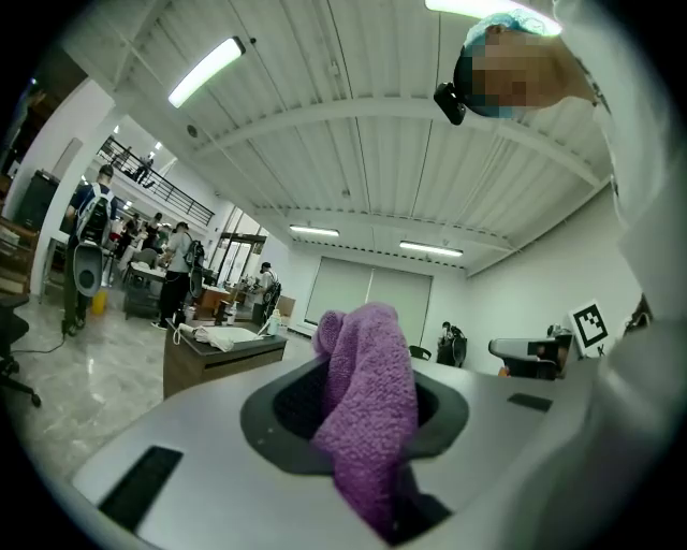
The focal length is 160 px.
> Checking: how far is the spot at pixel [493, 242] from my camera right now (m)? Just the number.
2.3
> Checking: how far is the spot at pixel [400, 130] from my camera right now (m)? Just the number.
1.3
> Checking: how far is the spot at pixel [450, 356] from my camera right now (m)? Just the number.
3.1
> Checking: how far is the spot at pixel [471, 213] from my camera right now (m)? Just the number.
2.0
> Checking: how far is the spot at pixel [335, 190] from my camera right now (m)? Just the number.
2.5
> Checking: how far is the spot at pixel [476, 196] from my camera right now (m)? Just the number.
1.7
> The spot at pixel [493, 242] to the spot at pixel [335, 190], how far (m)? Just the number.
2.9
